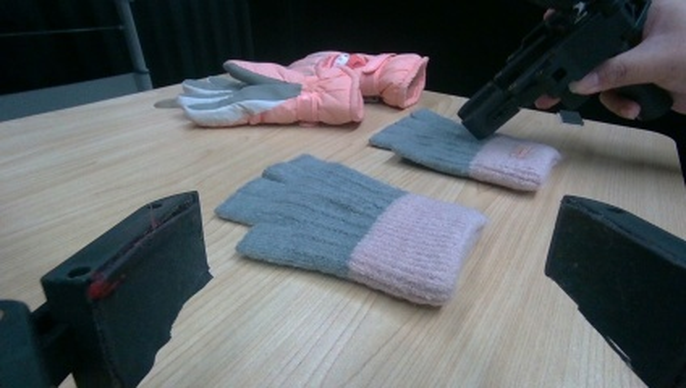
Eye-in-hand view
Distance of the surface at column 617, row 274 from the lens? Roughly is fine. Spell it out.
Seventy-one millimetres.

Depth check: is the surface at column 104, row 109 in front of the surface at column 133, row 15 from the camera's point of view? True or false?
True.

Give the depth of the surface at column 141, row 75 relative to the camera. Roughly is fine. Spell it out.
One thousand five hundred eight millimetres.

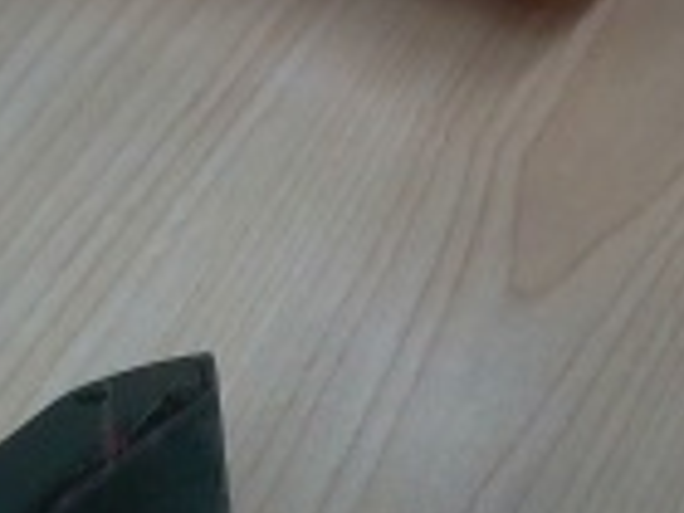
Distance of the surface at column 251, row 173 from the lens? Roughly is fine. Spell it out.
One hundred sixty-four millimetres.

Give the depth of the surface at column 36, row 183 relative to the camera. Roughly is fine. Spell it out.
One hundred seventy-four millimetres.

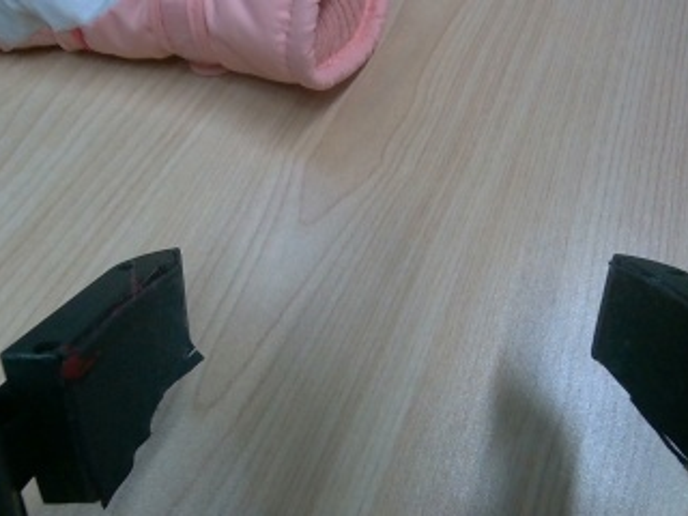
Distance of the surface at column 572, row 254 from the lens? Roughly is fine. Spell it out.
One hundred thirty millimetres.

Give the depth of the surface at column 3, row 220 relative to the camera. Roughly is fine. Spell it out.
One hundred forty-eight millimetres.

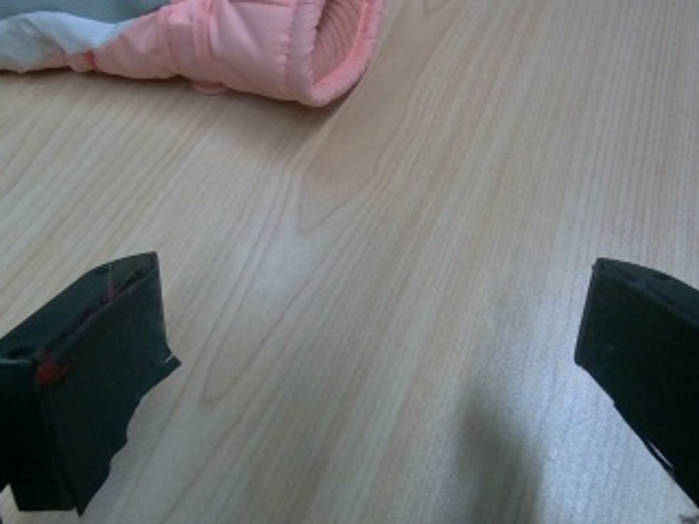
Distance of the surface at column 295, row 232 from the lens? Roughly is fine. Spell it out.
One hundred fifty-one millimetres.

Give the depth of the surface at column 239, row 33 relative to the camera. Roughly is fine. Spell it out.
One hundred fifty-six millimetres.

